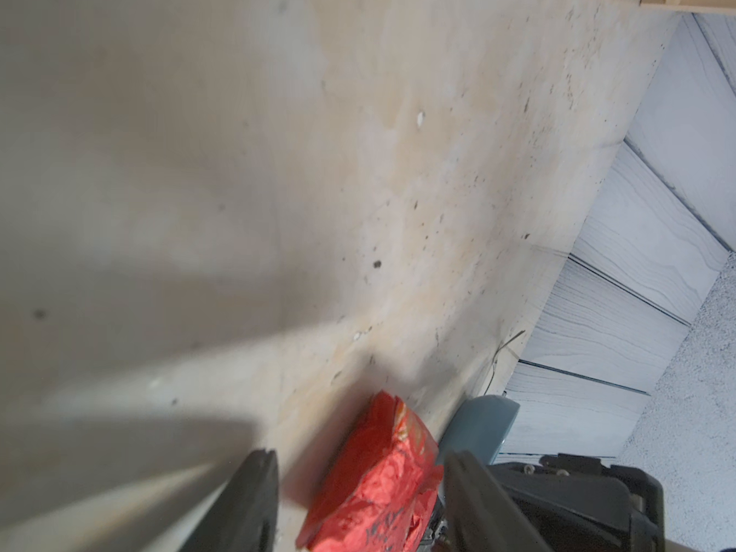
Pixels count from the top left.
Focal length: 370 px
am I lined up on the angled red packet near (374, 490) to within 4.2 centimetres Yes.
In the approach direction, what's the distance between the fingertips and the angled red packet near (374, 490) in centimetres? Approximately 1.2 centimetres.
